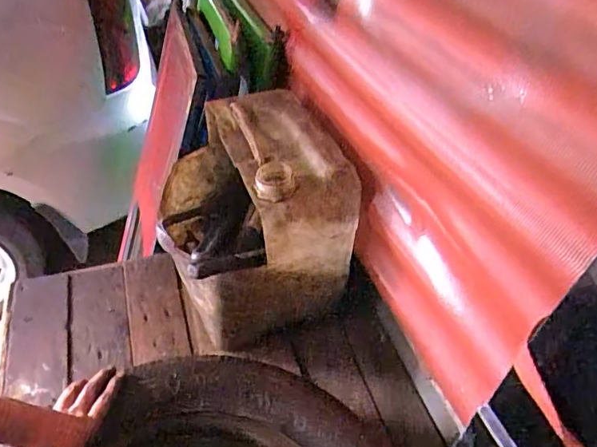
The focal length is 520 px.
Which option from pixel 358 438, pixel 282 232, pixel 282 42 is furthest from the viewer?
pixel 282 42

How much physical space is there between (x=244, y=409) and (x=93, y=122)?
1.090 m

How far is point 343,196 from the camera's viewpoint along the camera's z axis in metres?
0.706

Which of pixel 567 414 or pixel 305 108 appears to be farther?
pixel 305 108

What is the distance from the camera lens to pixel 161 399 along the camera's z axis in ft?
2.057

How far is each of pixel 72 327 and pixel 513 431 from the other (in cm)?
67.7

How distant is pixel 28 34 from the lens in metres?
1.334

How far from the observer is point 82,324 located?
845 mm

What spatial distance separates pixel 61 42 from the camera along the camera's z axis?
4.384ft

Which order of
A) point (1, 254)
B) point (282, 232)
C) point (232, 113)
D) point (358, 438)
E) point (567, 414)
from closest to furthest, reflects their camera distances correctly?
1. point (567, 414)
2. point (358, 438)
3. point (282, 232)
4. point (232, 113)
5. point (1, 254)

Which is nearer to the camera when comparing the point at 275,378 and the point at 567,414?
the point at 567,414

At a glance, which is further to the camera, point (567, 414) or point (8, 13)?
point (8, 13)

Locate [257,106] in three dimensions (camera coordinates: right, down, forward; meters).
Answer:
(-0.063, -0.182, 0.804)

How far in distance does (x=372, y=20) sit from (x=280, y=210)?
0.261 m

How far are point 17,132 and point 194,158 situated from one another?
0.781m

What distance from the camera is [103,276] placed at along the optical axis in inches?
35.78

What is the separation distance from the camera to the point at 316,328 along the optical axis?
83.3 centimetres

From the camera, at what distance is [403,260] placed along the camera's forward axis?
0.722 metres

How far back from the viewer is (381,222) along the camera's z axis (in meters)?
0.743

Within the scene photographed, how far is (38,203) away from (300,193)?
1039 millimetres

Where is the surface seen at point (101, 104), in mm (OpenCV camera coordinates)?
(-554, -335, 1429)

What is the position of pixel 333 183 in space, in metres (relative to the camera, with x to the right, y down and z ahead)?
(0.047, -0.054, 0.711)

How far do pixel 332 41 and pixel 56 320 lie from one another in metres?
0.625
